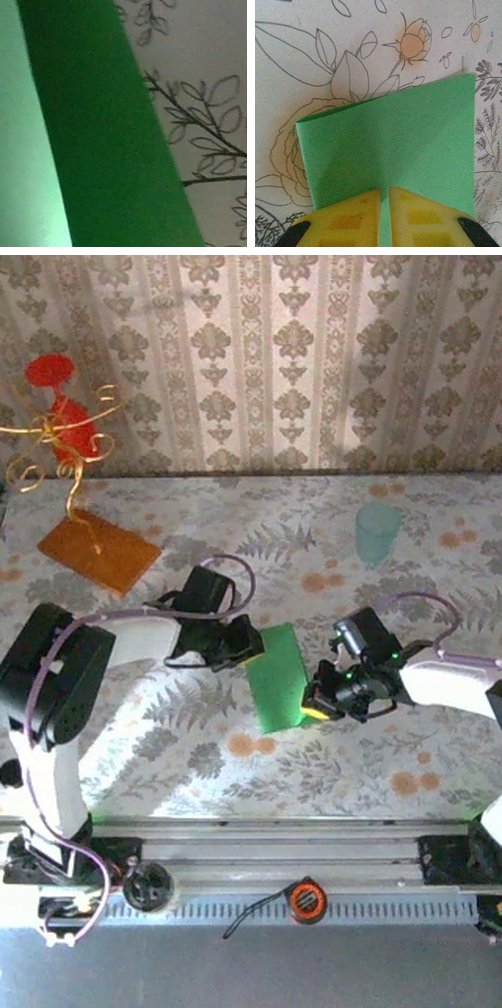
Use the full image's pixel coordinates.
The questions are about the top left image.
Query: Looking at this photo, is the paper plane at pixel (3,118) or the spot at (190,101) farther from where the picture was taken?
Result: the paper plane at pixel (3,118)
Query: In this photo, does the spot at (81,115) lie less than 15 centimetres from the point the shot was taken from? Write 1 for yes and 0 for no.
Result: 1
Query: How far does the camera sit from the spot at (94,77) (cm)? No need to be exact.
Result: 8 centimetres
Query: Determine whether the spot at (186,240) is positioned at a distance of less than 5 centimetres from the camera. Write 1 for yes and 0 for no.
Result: 0
